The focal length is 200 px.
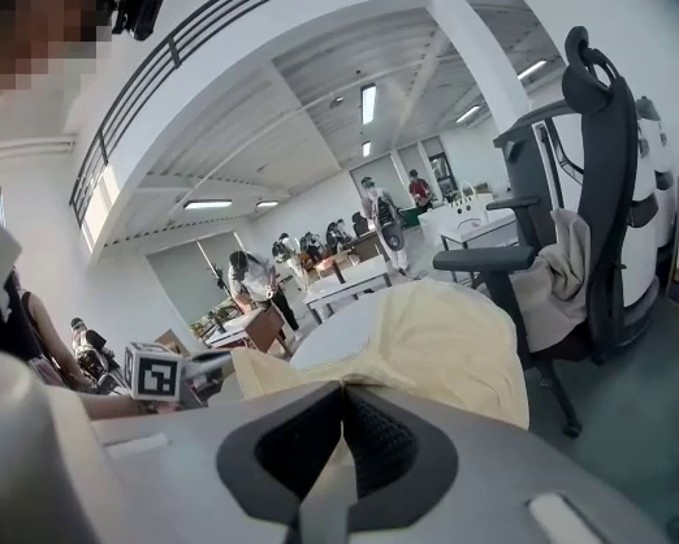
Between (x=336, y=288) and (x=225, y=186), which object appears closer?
(x=336, y=288)

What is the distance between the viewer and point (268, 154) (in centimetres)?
319.3

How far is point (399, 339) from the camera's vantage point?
14.28 inches

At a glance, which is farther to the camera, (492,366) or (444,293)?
(444,293)

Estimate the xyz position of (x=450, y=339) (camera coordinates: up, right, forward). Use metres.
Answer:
(-0.113, 0.190, 0.296)

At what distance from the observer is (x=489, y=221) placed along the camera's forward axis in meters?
1.188

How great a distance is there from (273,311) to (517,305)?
7.647ft

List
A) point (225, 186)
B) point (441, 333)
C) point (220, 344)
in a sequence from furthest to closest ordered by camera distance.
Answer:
1. point (225, 186)
2. point (220, 344)
3. point (441, 333)

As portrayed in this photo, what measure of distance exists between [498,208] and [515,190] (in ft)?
0.934

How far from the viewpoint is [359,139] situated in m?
4.315

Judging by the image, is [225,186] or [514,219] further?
[225,186]

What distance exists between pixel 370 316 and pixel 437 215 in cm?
375.1

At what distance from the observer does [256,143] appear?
2687mm

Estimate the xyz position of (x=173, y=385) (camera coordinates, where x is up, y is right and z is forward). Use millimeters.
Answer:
(-150, -227, 196)

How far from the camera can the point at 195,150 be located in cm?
200.6

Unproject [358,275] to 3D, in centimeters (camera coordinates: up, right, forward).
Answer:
(-2.5, 15.2, 157.6)

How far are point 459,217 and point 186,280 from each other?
592.3 centimetres

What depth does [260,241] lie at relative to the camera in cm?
533.5

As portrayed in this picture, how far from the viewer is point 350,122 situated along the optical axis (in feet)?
11.024

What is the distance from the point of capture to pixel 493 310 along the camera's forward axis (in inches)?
12.09

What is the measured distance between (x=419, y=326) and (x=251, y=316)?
1.960 meters

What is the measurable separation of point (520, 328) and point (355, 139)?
508.0cm

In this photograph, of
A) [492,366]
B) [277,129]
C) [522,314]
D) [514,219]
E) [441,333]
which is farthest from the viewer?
[277,129]
